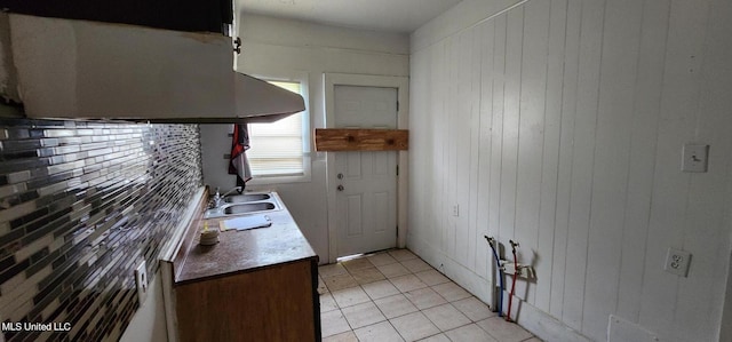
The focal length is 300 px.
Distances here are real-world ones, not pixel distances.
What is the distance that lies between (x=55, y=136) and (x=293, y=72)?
8.95 feet

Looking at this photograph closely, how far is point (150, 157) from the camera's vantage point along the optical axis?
1.20 metres

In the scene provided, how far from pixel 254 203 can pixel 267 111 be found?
91.8 inches

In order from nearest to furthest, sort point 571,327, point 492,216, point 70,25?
point 70,25, point 571,327, point 492,216

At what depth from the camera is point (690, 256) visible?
141 cm

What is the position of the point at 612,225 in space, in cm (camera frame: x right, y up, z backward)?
(139, -31, -171)

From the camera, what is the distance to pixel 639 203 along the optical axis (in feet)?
5.21

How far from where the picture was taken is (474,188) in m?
2.72

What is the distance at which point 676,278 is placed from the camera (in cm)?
146

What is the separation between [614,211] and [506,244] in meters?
0.84

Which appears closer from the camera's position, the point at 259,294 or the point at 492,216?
the point at 259,294

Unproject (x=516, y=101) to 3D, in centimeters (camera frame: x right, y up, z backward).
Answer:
(111, 52, -224)

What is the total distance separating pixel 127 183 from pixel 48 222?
1.38 ft

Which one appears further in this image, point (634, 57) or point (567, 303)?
point (567, 303)

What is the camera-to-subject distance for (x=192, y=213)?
77.2 inches

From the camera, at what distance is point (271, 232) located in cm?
186

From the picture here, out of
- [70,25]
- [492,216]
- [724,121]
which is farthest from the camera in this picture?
[492,216]

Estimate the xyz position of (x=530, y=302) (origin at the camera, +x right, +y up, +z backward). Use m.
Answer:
(1.21, -0.97, -2.22)

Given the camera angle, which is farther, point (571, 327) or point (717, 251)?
point (571, 327)

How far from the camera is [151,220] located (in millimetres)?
1132

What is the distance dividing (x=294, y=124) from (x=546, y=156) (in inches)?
92.8

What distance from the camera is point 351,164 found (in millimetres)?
3514

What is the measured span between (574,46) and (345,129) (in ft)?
7.03
